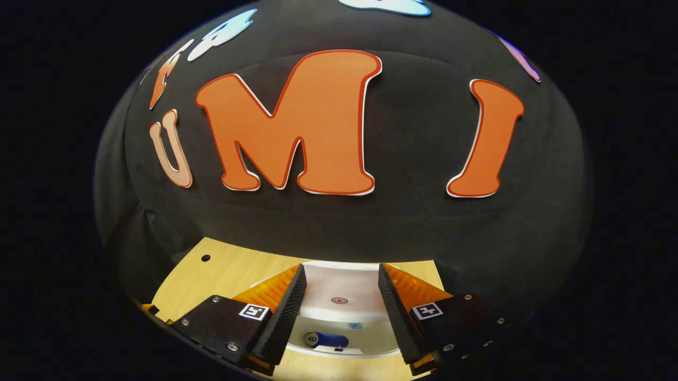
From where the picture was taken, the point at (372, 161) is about twenty-seven centimetres away.
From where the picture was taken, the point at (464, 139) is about twenty-two centimetres away.
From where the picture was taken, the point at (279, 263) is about fifty-six centimetres away.
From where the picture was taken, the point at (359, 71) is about eighteen centimetres away.
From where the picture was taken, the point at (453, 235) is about thirty-nine centimetres away.
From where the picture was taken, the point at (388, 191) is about thirty-one centimetres away.
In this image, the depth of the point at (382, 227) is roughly thirty-eight centimetres.
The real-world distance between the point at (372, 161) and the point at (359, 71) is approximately seventeen centimetres.
